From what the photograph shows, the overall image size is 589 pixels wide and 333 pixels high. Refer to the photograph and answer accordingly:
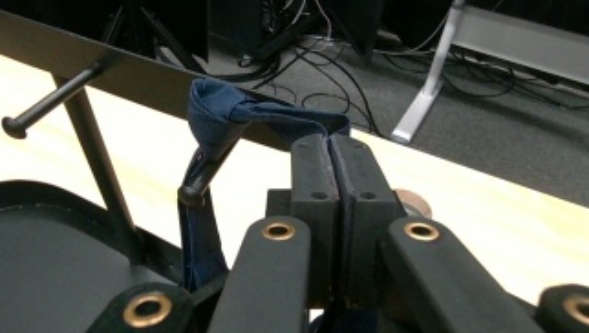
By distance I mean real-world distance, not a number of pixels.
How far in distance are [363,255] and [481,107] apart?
1.71 meters

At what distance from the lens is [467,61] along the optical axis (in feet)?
6.02

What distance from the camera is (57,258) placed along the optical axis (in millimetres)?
296

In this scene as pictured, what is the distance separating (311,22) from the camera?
1.80m

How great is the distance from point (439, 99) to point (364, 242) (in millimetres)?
1664

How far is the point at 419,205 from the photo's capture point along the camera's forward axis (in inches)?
14.05

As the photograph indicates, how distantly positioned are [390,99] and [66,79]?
1518mm

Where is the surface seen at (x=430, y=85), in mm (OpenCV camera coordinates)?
(533, -319, 1546)

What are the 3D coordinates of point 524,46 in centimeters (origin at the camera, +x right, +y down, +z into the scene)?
(79.4, -41.5, 135.7)

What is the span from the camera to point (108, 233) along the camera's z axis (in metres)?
0.31

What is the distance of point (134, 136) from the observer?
0.40 m

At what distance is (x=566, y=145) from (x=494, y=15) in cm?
55.1

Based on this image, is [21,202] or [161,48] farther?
[161,48]

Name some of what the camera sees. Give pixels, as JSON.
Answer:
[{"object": "dark blue strap", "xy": [227, 119]}, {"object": "peg", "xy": [203, 171]}]

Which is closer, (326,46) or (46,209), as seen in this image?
(46,209)

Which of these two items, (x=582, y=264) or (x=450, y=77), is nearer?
(x=582, y=264)

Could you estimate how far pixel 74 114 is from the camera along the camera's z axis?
0.639 feet

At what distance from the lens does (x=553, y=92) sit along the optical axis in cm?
171.0
